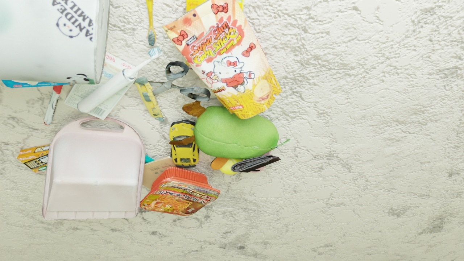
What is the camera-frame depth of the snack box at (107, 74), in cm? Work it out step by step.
Opposite edges: (116, 57), (75, 108)
Physical size across the line of sight ≈ 12.8 cm
Size in the image = √((116 - 75)² + (108 - 57)²) = 65 px
Focal length ≈ 330 px
Depth = focal length · physical size / size in the image = 330 · 12.8 / 65 = 65.0 cm
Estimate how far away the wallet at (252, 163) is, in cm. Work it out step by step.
Opposite edges: (231, 169), (280, 158)
Physical size across the line of sight ≈ 11.6 cm
Size in the image = √((280 - 231)² + (169 - 158)²) = 50 px
Depth = focal length · physical size / size in the image = 330 · 11.6 / 50 = 76.6 cm
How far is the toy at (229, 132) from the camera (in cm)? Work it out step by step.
Opposite edges: (188, 114), (289, 139)
Physical size across the line of sight ≈ 22.3 cm
Size in the image = √((289 - 188)² + (139 - 114)²) = 104 px
Depth = focal length · physical size / size in the image = 330 · 22.3 / 104 = 70.8 cm
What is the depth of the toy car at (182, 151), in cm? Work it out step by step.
Opposite edges: (182, 120), (186, 167)
Physical size across the line of sight ≈ 11.2 cm
Size in the image = √((186 - 182)² + (167 - 120)²) = 47 px
Depth = focal length · physical size / size in the image = 330 · 11.2 / 47 = 78.6 cm
